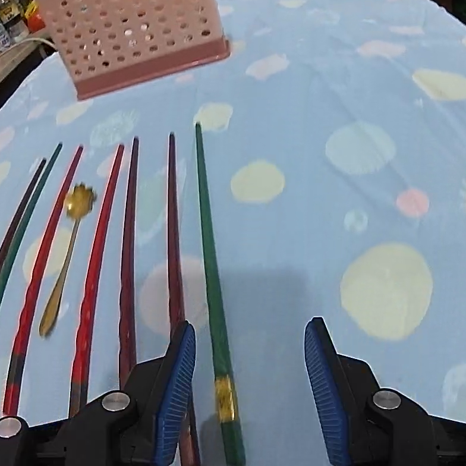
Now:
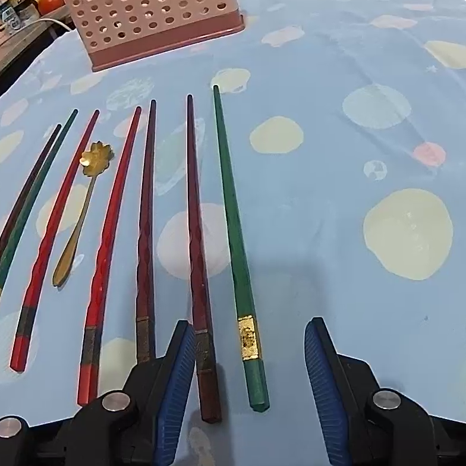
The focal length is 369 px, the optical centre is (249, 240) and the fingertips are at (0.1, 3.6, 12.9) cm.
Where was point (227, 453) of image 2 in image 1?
out of view
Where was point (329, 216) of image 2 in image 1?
[307, 272]
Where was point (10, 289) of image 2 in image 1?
[0, 334]
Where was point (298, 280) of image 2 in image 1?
[275, 339]
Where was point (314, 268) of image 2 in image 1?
[291, 327]
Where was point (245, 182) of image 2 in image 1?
[224, 233]
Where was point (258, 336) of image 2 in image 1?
[235, 397]
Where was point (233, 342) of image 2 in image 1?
[211, 402]
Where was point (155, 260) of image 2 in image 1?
[136, 315]
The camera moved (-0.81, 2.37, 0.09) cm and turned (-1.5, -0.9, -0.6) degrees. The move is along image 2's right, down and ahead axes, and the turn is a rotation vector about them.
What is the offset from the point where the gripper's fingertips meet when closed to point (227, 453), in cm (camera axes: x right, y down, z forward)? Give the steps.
Match in image 1: out of view, so can't triangulate
Depth by eye: about 12.4 cm
Right of the camera: about -0.8 cm
Down from the camera: about 8.2 cm
From the fingertips = (right, down, depth) - fingertips = (-0.8, 8.2, 12.4) - (0.1, 3.6, 12.9) = (-0.9, 4.6, -0.5) cm
Between the fingers? no
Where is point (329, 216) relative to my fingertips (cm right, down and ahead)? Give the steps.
Match in image 1: (307, 272)
Lens distortion: small
With the camera's turn undone = (307, 272) rotated by (1.5, 0.9, 0.6) degrees = (313, 263)
Parallax in y = 263 - 216 = 47 px
Pixels from centre = 263 - 240 = 23 px
Depth = (focal length * move down - pixels from centre * move ahead) / parallax = (369 * 2.37 - 23 * 0.09) / 47 = (874.53 - 2.07) / 47 = 872.46 / 47 = 18.6 cm
Right of the camera = (x - centre x) * depth / focal length = (329 - 249) * 18.6 / 369 = 4.0 cm
Down from the camera = (y - centre y) * depth / focal length = (216 - 240) * 18.6 / 369 = -1.2 cm
From the fingertips = (right, down, depth) - fingertips = (4.0, -1.2, 18.6) - (0.1, 3.6, 12.9) = (3.9, -4.8, 5.7) cm
Between the fingers? no
